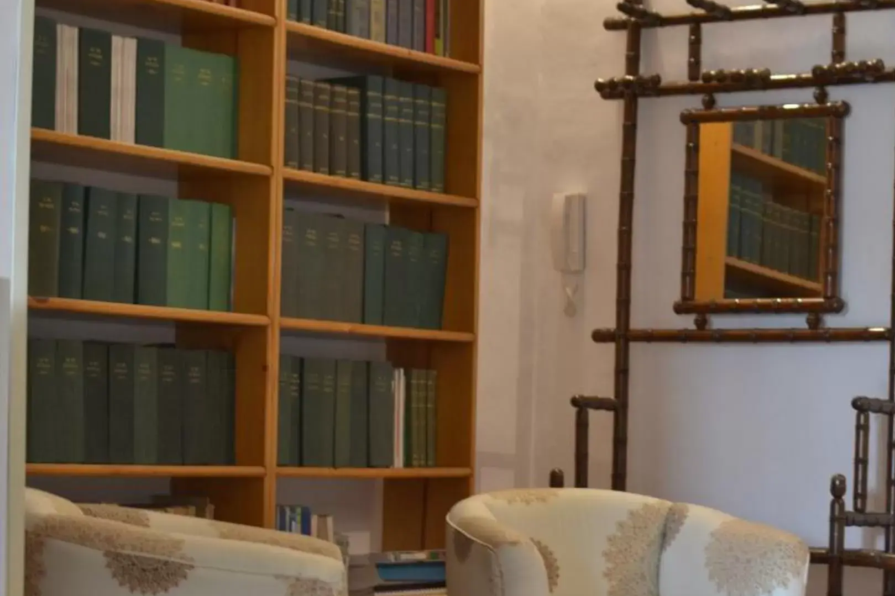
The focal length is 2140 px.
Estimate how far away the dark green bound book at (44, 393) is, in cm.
462.9
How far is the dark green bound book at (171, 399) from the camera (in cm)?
491.8
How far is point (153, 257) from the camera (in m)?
4.86
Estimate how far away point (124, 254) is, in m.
4.79
